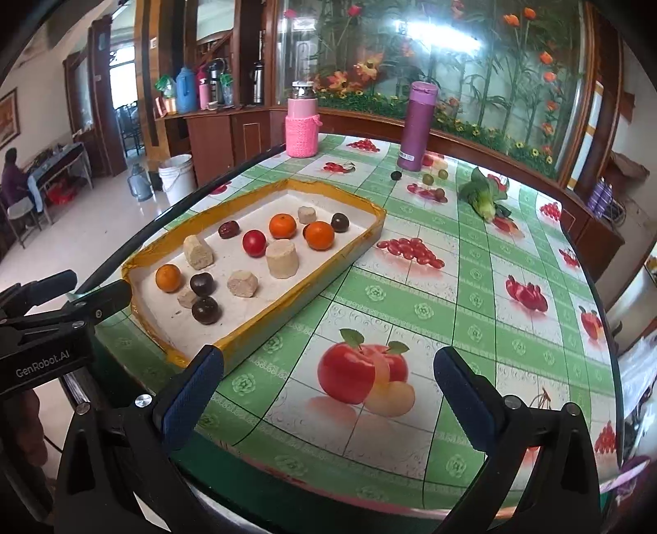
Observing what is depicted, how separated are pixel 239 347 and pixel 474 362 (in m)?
0.224

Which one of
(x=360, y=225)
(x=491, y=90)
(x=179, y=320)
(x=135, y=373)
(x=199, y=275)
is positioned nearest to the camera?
(x=135, y=373)

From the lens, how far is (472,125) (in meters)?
0.995

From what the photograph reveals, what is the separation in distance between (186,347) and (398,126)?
4.327ft

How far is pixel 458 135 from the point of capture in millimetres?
1044

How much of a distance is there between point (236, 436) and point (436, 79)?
4.943 ft

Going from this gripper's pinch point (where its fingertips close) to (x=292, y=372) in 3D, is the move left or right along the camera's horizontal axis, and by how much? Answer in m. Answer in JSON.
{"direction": "left", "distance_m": 0.030}

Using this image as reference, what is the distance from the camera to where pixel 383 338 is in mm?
233

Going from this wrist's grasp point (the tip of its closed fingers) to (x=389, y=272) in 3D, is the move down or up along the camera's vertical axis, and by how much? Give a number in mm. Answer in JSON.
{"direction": "up", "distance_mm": 39}

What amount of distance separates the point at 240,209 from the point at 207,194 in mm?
118

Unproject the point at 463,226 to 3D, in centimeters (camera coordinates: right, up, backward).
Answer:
(24.0, 8.4, -39.0)

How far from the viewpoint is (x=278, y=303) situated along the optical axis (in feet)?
0.635

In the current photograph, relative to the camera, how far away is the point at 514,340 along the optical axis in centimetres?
23.2

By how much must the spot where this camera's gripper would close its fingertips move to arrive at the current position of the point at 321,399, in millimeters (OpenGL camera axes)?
(-5, -66, -60)

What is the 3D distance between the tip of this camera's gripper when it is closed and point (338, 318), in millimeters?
118

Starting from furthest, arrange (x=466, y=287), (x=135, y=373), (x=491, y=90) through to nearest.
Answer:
(x=491, y=90) > (x=466, y=287) > (x=135, y=373)

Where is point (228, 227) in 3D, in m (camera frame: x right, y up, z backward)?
(-0.131, 0.062, -0.314)

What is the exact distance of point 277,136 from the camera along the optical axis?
1.383m

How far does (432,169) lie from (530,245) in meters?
0.314

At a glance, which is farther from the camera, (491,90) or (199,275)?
(491,90)

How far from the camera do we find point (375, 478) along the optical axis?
0.136 meters

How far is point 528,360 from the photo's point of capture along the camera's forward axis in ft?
0.697

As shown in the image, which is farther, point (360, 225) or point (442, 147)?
point (442, 147)

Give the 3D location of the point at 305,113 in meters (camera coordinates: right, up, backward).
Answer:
(-0.045, 0.350, -0.471)

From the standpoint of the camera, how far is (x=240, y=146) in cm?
138.1

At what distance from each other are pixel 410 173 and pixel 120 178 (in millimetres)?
3566

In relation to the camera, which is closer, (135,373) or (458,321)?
(135,373)
